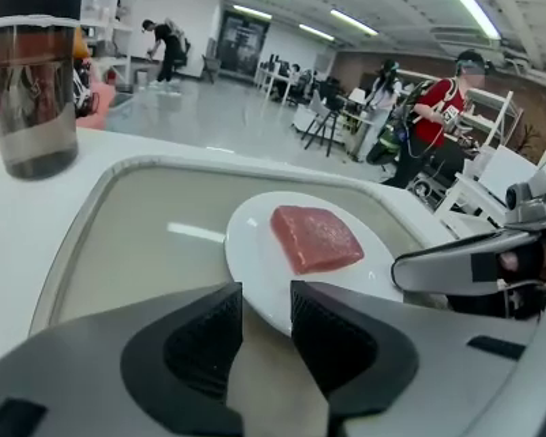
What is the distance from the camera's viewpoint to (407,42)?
9.852ft

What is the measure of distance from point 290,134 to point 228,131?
105.6cm

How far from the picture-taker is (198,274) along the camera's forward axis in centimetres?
13.2

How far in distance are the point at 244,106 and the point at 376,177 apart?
2.676 m

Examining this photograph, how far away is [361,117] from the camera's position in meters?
2.674

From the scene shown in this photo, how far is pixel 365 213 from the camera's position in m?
0.260

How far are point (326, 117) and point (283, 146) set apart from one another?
661mm

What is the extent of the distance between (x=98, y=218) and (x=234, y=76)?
5819mm

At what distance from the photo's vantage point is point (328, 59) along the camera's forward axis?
425.4 cm

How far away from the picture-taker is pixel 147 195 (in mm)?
164

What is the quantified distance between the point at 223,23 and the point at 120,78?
12.184 feet

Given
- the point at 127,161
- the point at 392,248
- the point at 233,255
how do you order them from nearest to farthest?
the point at 233,255 → the point at 127,161 → the point at 392,248

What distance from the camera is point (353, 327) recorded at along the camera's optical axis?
0.242 feet

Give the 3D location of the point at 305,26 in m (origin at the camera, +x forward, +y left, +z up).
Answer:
(3.720, -0.850, 4.740)

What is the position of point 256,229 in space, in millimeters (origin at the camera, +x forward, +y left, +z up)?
(162, 13, -9)

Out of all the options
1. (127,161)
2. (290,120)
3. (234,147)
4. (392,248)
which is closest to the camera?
(127,161)

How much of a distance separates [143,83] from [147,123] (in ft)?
6.636

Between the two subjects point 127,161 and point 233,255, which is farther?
point 127,161

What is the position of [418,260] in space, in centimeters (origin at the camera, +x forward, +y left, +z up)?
(13.0, -10.2, -3.3)

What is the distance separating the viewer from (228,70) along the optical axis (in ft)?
14.481

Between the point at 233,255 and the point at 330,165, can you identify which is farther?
the point at 330,165

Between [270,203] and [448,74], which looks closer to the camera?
[270,203]

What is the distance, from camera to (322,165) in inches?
95.61
